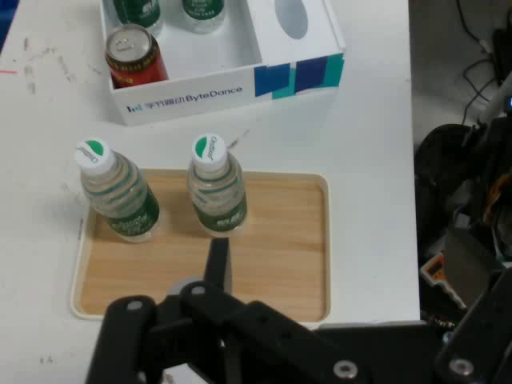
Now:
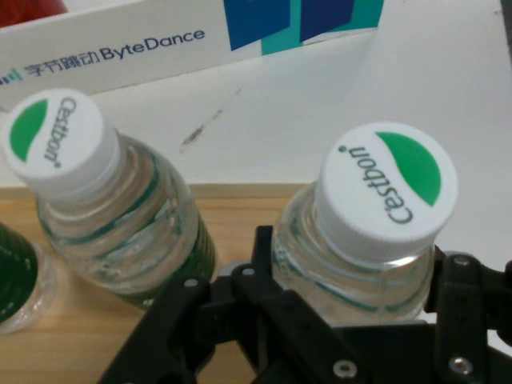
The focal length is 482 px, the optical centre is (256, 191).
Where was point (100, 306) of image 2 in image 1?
[185, 231]
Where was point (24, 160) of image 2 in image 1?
[200, 157]
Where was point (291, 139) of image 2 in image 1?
[287, 149]
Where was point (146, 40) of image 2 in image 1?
[211, 92]
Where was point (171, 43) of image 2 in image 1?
[223, 93]
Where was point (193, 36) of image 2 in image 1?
[235, 90]
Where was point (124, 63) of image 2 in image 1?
[197, 103]
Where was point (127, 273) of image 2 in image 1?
[219, 204]
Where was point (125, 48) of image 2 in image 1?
[199, 95]
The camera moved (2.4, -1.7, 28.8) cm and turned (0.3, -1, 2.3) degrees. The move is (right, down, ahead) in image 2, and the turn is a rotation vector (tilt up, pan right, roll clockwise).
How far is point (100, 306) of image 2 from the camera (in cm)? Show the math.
Match in image 1: (185, 231)
Lens distortion: small
Corrected for the turn = (185, 231) rotated by (-0.3, 1, -2.3) degrees = (195, 236)
Disparity in x = 195 - 100 = 95 px
Pixels from centre = 195 - 256 = -61 px
Depth = (focal length * move right - pixels from centre * move ahead) / disparity = (482 * 2.4 - (-61) * 28.8) / 95 = (1156.8 - (-1756.8)) / 95 = 2913.6 / 95 = 30.7 cm
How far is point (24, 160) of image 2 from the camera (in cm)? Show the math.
Match in image 1: (200, 157)
Lens distortion: small
Corrected for the turn = (200, 157) rotated by (-0.3, 1, -2.3) degrees = (207, 162)
Disparity in x = 207 - 24 = 183 px
Pixels from centre = 207 - 256 = -49 px
Depth = (focal length * move right - pixels from centre * move ahead) / disparity = (482 * 2.4 - (-49) * 28.8) / 183 = (1156.8 - (-1411.2)) / 183 = 2568 / 183 = 14.0 cm
